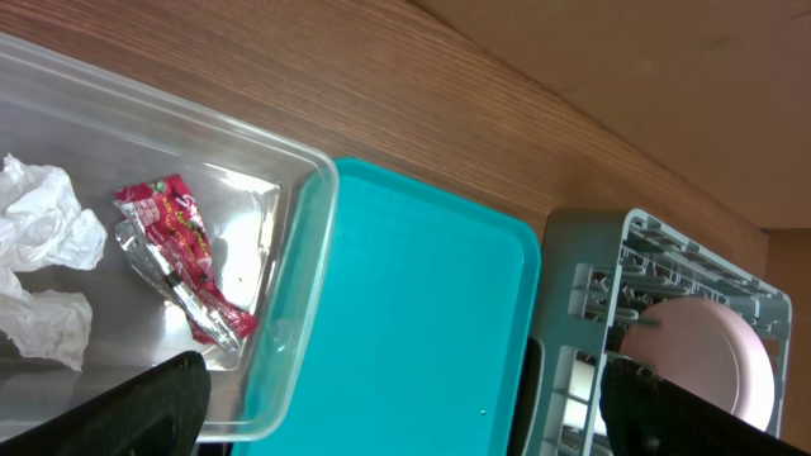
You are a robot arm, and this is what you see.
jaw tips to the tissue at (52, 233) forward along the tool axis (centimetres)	16.3
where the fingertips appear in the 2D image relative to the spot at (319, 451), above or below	above
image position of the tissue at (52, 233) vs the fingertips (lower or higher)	higher
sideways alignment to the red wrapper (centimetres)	17.3 to the left
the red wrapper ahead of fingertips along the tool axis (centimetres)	19.4
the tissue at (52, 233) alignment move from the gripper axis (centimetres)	22.8 to the left / 4.6 down
